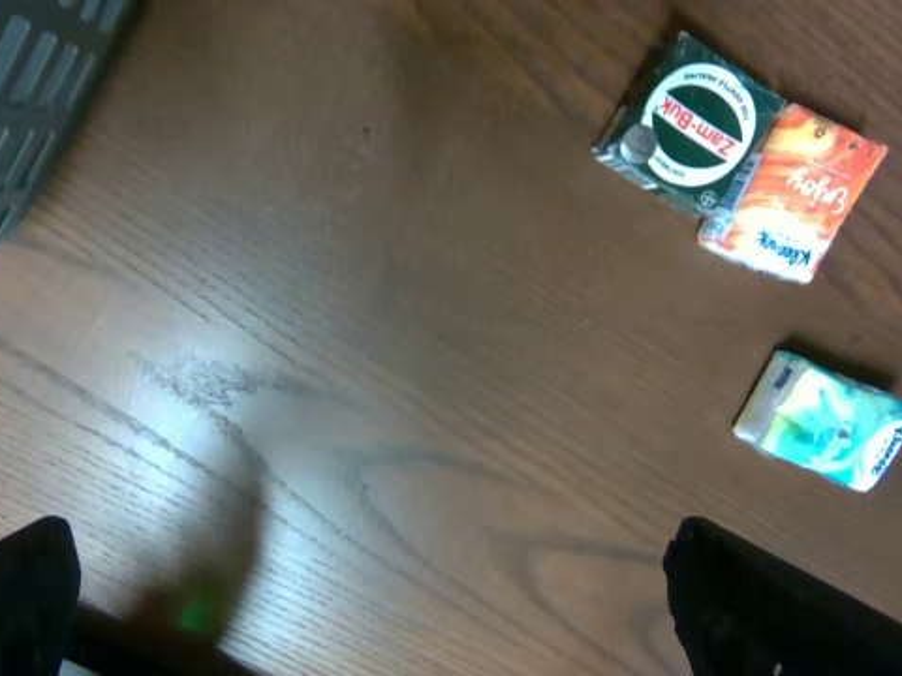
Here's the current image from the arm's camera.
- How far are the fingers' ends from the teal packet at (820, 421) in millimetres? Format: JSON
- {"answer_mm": 327}
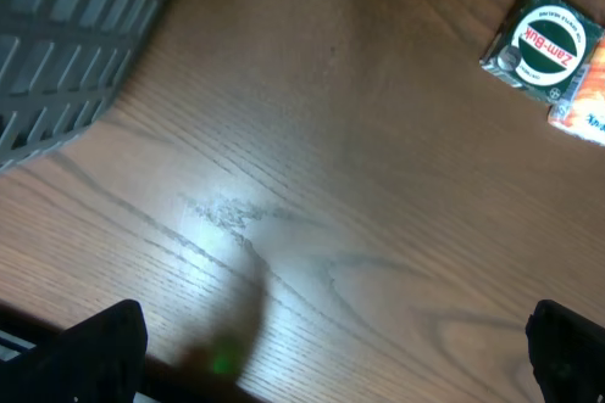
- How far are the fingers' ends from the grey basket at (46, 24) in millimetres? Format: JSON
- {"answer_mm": 170}
